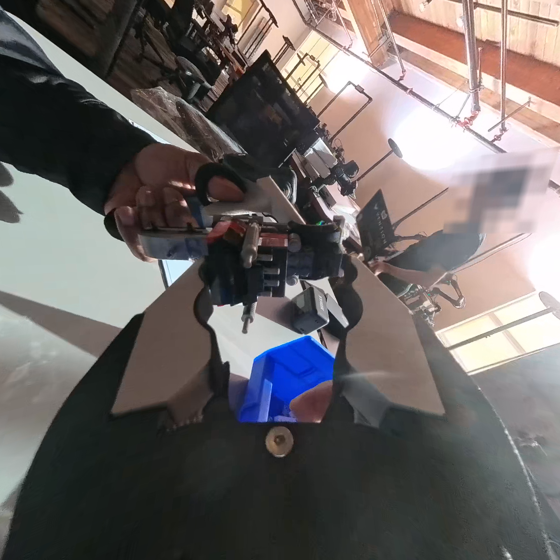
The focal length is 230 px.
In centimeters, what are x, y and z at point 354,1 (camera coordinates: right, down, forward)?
(133.9, -501.3, 422.2)

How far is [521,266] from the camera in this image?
115.76 inches

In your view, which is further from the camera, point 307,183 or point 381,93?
point 381,93

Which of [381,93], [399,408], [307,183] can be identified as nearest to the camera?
[399,408]

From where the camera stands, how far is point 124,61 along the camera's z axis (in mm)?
2341

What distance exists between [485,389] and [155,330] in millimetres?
3699

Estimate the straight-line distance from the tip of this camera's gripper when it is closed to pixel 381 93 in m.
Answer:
6.101

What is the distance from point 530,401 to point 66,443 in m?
3.771

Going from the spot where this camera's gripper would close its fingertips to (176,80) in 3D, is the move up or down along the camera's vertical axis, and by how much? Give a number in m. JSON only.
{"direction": "up", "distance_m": 2.462}

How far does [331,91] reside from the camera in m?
4.917

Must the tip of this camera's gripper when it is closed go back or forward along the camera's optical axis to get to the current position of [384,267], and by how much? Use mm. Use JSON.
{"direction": "forward", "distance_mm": 1425}

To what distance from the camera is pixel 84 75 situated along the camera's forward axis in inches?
15.38

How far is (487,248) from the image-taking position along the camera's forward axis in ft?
10.054

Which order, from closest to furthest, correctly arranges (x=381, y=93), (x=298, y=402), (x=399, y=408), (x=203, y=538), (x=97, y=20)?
(x=203, y=538) < (x=399, y=408) < (x=298, y=402) < (x=97, y=20) < (x=381, y=93)

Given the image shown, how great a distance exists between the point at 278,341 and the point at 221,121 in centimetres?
134.9

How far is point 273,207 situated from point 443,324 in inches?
155.97

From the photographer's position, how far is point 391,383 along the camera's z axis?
67 millimetres

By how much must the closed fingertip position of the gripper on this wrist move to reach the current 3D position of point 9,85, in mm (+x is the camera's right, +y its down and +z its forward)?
(-210, -138, 31)

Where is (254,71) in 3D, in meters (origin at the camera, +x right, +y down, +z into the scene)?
(-0.131, -1.085, 1.223)

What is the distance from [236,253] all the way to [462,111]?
5394 millimetres

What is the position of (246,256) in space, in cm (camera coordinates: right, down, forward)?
(-1.7, -1.2, 11.8)

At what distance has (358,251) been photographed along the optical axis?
1.584 meters

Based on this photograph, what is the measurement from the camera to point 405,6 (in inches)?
164.25

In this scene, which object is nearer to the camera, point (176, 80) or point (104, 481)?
point (104, 481)

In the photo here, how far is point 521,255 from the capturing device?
9.713ft

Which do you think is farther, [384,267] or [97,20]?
[97,20]

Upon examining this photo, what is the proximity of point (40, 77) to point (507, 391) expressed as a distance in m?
3.819
